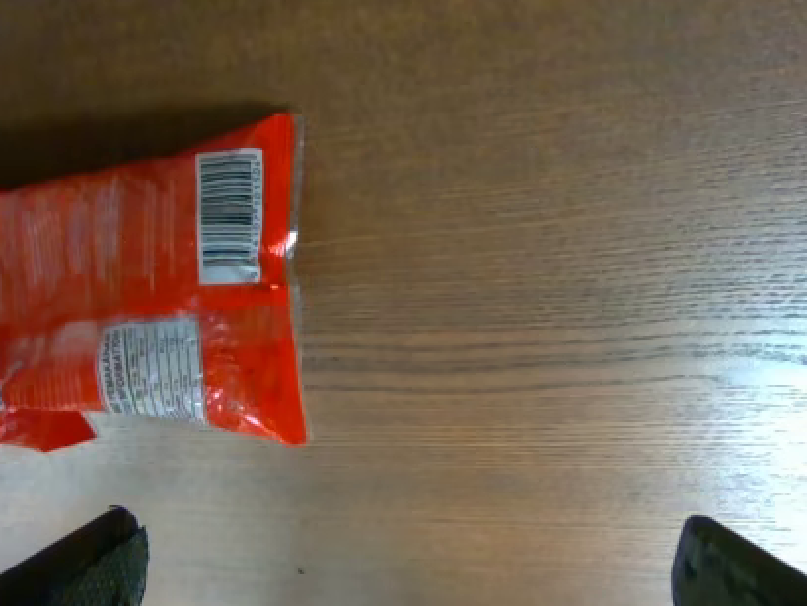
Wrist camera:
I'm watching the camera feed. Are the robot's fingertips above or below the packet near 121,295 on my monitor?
In the picture, the robot's fingertips are below the packet near 121,295.
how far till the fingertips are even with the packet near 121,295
Around 13.6 cm to go.
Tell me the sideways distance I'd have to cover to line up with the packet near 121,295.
Around 10.2 cm to the left.
